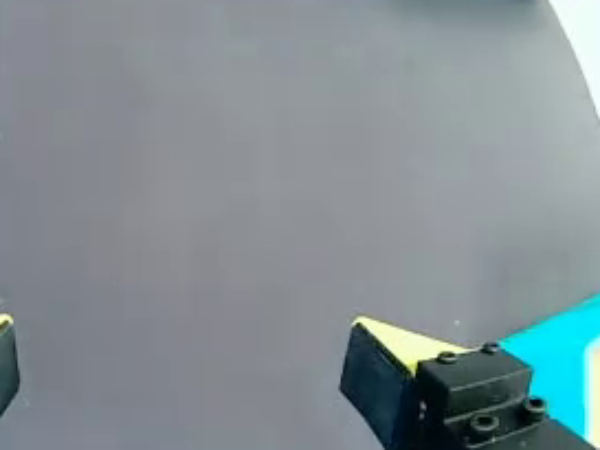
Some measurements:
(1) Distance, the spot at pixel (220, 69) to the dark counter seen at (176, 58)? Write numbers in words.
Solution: forty millimetres
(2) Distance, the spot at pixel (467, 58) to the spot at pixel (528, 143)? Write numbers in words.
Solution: one hundred eighteen millimetres
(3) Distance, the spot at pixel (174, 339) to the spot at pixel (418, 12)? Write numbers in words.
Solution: four hundred eighteen millimetres
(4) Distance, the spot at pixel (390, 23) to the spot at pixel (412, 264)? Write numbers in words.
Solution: two hundred fifty millimetres
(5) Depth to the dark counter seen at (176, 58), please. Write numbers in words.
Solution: three hundred seventy-two millimetres
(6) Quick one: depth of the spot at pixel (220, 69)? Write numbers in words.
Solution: three hundred eighty-two millimetres
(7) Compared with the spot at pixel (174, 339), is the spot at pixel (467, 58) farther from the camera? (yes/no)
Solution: yes
